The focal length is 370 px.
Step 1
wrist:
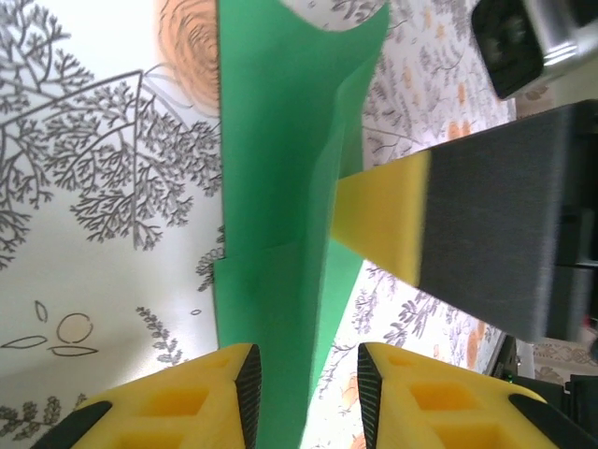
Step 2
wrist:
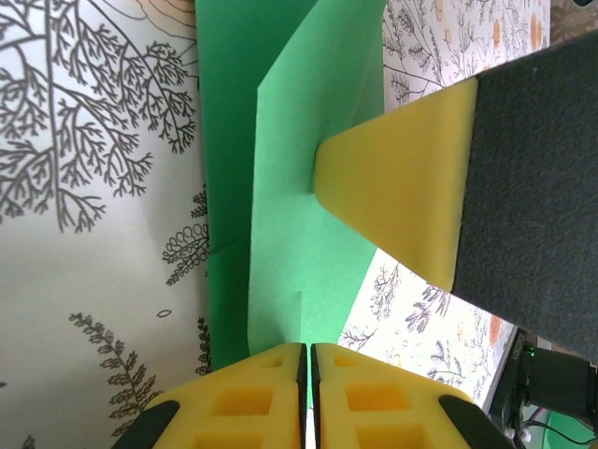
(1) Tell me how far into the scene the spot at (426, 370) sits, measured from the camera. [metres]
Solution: 0.206 m
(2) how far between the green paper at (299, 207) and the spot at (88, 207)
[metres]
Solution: 0.051 m
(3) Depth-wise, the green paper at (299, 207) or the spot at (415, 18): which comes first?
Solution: the green paper at (299, 207)
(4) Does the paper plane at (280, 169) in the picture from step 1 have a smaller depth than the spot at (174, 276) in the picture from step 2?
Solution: no
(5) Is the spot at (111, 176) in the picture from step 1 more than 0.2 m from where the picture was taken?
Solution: no
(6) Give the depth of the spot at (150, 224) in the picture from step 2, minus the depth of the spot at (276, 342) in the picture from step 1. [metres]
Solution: -0.054 m
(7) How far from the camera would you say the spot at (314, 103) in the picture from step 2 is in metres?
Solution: 0.096 m
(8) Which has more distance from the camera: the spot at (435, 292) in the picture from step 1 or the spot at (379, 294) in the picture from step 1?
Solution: the spot at (379, 294) in the picture from step 1
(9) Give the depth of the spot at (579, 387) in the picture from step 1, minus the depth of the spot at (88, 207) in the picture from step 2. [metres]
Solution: 0.304 m
